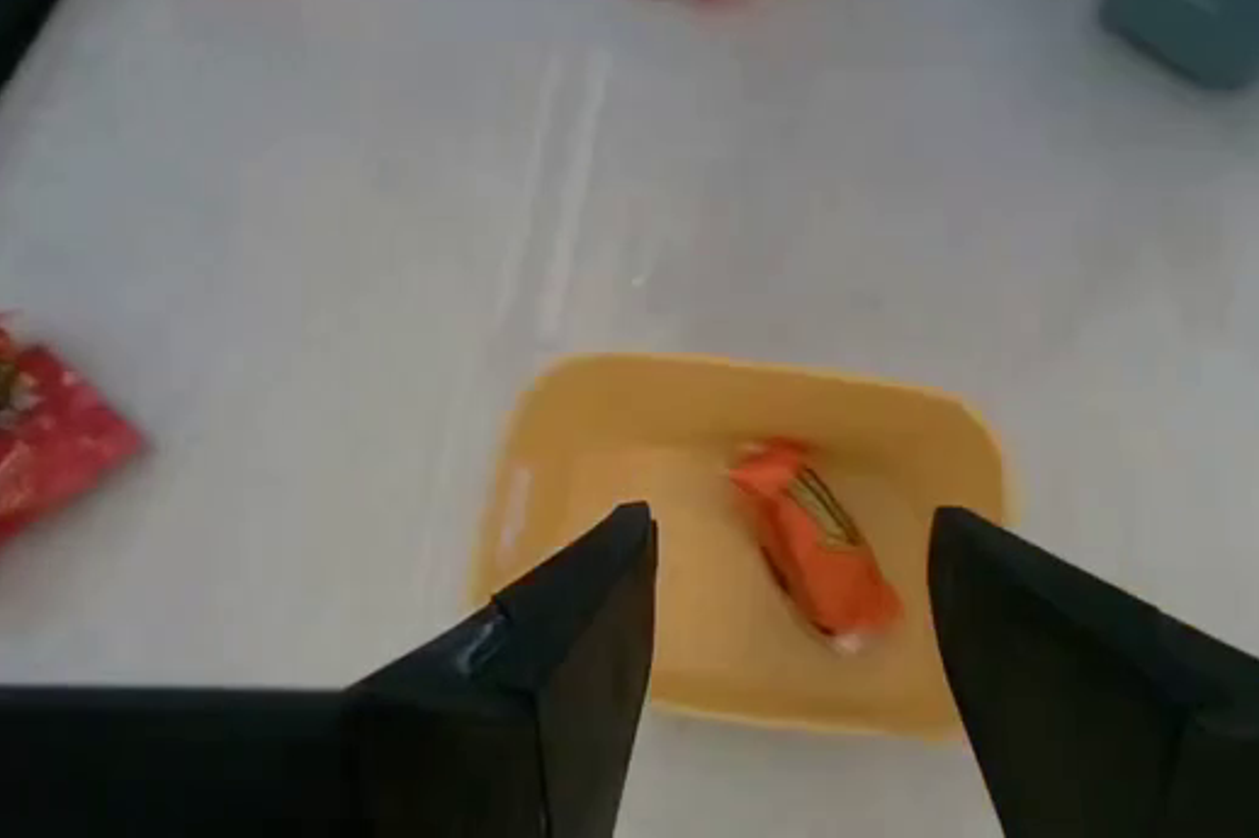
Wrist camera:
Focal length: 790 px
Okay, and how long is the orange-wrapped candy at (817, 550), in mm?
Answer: 73 millimeters
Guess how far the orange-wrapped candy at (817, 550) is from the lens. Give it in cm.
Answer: 26 centimeters
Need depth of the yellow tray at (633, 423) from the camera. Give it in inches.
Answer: 11 inches
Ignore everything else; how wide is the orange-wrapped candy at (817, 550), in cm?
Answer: 3 centimeters
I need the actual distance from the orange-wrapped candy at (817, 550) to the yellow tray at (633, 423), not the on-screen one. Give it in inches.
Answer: 3 inches
